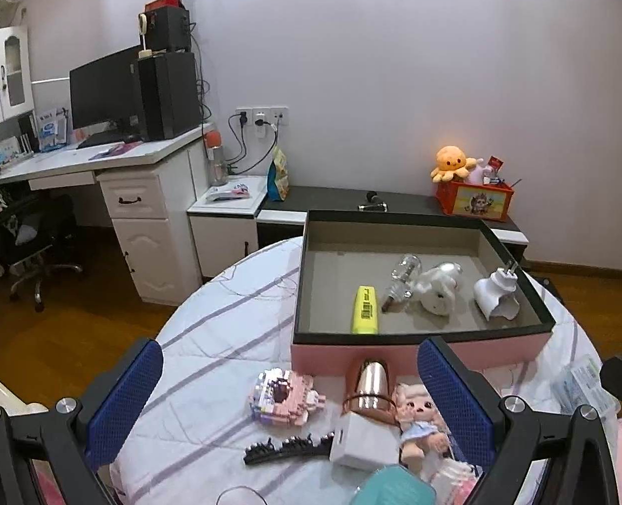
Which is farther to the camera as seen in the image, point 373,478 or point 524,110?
point 524,110

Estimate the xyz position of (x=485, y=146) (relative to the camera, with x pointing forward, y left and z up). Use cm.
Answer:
(128.7, -87.3, 51.7)

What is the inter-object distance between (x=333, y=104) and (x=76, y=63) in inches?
62.65

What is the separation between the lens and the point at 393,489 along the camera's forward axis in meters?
0.16

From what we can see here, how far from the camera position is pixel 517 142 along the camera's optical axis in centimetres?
123.8

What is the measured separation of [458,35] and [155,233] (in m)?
1.59

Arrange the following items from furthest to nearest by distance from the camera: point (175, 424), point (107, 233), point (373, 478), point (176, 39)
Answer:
point (107, 233) > point (176, 39) > point (175, 424) > point (373, 478)

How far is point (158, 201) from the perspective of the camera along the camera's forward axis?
1.03 metres

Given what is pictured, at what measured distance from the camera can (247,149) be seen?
1.43 meters

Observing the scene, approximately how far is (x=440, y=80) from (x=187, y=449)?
4.974 feet

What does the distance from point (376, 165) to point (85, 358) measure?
162.0 centimetres

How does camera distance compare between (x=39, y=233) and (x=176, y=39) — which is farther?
(x=39, y=233)

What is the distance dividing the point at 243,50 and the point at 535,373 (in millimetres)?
1512

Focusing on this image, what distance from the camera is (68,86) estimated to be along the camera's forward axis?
1.28 meters

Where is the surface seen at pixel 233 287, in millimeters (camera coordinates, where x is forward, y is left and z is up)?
(386, 100, -46)

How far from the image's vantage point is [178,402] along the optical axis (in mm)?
241

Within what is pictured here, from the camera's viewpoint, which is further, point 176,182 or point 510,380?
point 176,182

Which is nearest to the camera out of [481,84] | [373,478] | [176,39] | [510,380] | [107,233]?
[373,478]

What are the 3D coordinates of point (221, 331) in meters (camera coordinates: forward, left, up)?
(0.322, 0.097, -0.088)

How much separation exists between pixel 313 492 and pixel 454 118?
1496 mm

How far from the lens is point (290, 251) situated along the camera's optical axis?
46.3 cm

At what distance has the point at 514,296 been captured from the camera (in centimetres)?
33.3

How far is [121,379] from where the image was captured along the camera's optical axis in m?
0.07
